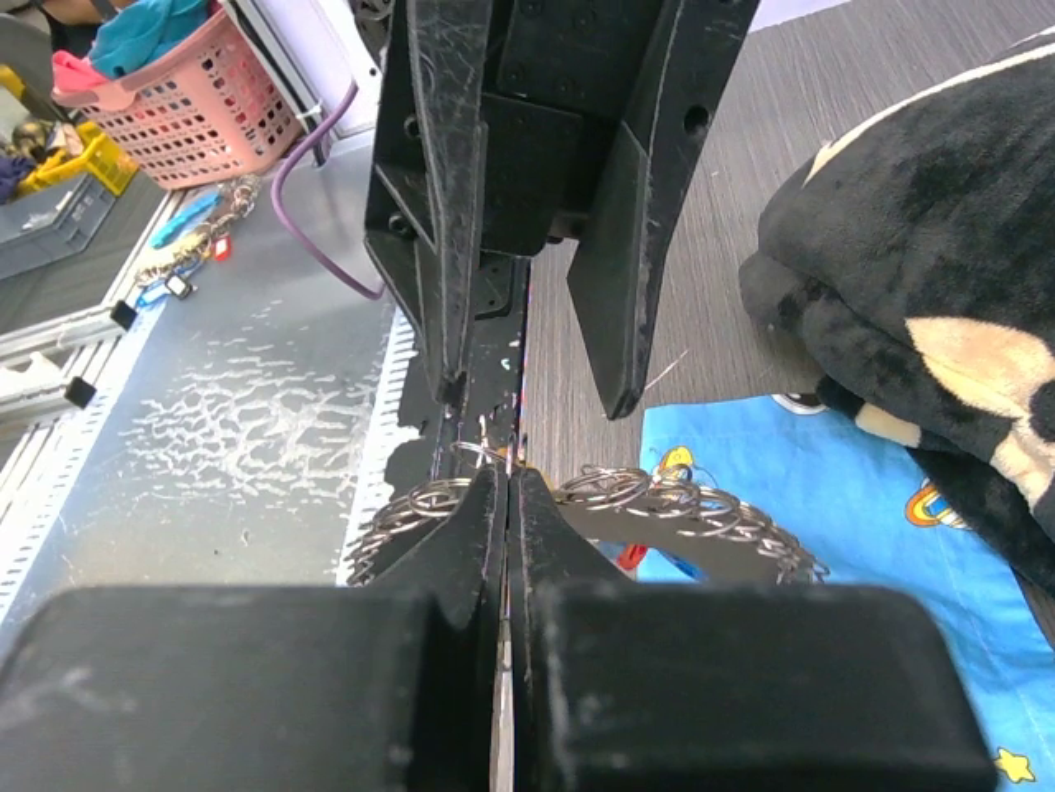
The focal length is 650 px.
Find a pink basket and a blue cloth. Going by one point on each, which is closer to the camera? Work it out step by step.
Pink basket: at (200, 116), depth: about 80.3 cm
Blue cloth: at (844, 487), depth: about 37.2 cm
Compare the depths: 37.2 < 80.3
Answer: blue cloth
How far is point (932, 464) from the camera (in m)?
0.35
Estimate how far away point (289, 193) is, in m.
0.83
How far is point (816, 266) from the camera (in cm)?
35.0
